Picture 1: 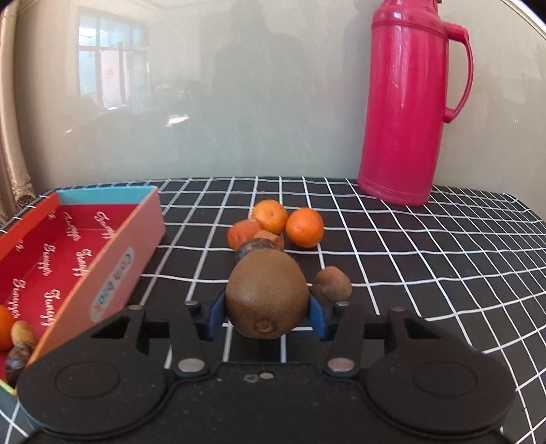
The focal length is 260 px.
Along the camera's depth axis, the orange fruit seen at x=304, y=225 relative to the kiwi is farther.
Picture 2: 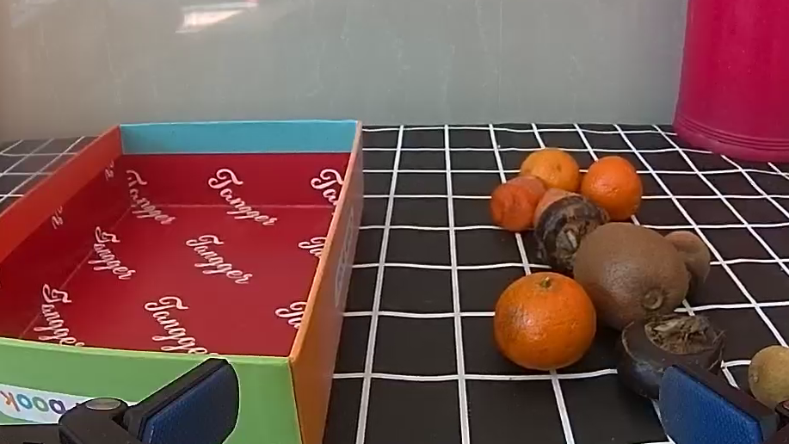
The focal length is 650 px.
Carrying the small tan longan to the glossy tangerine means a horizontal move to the left in the frame.
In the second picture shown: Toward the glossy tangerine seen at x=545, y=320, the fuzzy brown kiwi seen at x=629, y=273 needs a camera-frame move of 4.0 centimeters left, 1.6 centimeters down and 2.2 centimeters back.
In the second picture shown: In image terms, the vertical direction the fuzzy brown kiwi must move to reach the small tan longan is down.
